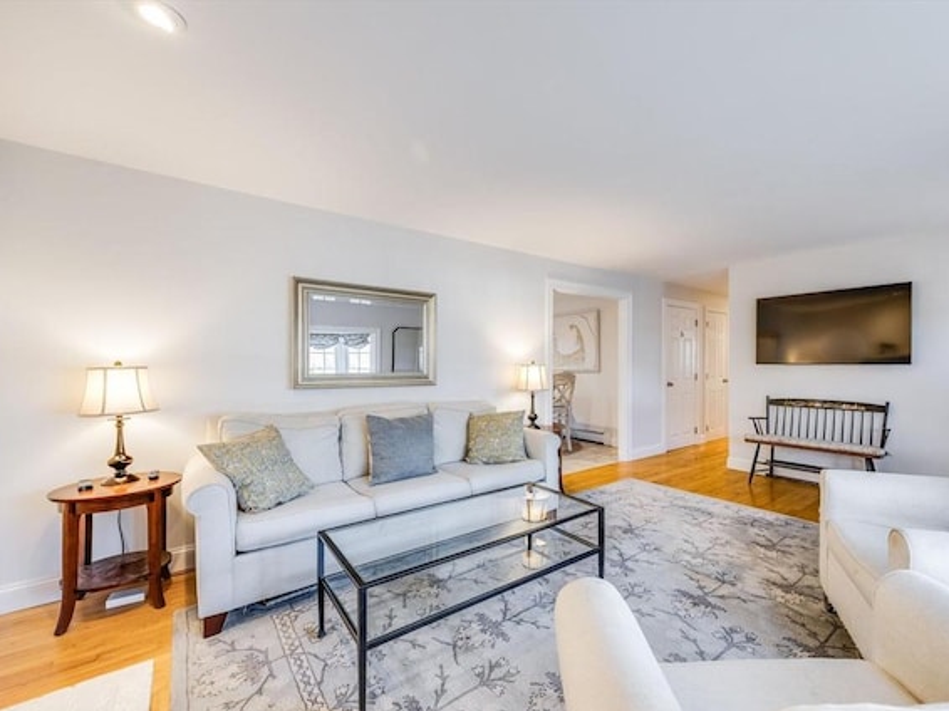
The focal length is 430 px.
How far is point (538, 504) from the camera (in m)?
2.299
